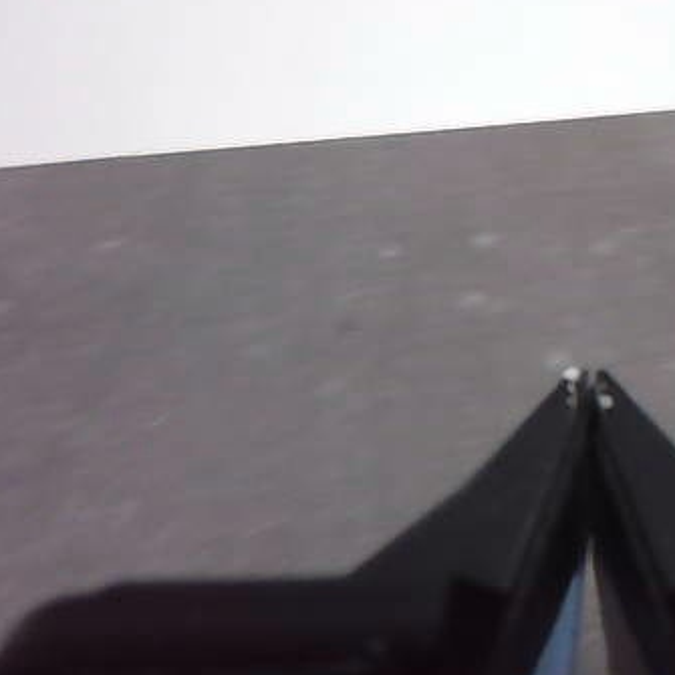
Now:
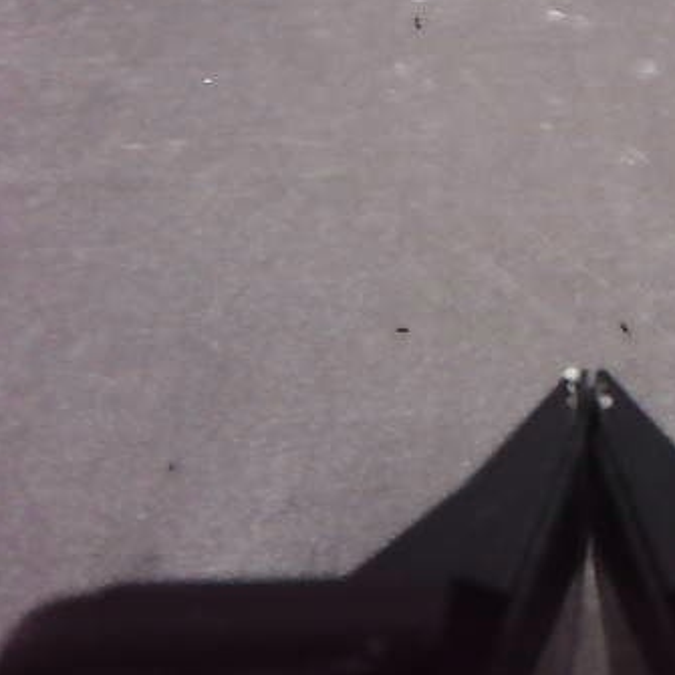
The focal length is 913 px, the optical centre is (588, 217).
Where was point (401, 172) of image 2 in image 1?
[330, 521]
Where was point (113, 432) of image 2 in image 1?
out of view
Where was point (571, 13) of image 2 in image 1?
[484, 292]
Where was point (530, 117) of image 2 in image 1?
[449, 435]
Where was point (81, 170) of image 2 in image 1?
[30, 556]
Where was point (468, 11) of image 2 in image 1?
[389, 304]
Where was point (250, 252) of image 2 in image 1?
hidden
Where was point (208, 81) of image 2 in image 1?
[146, 426]
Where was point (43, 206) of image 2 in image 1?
out of view
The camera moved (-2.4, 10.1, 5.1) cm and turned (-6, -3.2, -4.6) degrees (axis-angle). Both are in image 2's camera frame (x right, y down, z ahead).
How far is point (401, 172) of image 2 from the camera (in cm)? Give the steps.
Match in image 1: (330, 521)
Lens distortion: small
With the camera's turn undone = (330, 521) rotated by (6, 3.2, 4.6) degrees = (372, 396)
Disparity in y = 396 − 172 = 224 px
Pixels from centre = 396 − 217 = 179 px
Depth = (focal length × move down − pixels from centre × move ahead) / disparity = (913 × 10.1 − 179 × 5.1) / 224 = (9221.3 − 912.9) / 224 = 8308.4 / 224 = 37.1 cm
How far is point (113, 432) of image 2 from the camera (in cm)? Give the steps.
Match in image 1: out of view, so can't triangulate
Estimated depth ≈ 25.6 cm
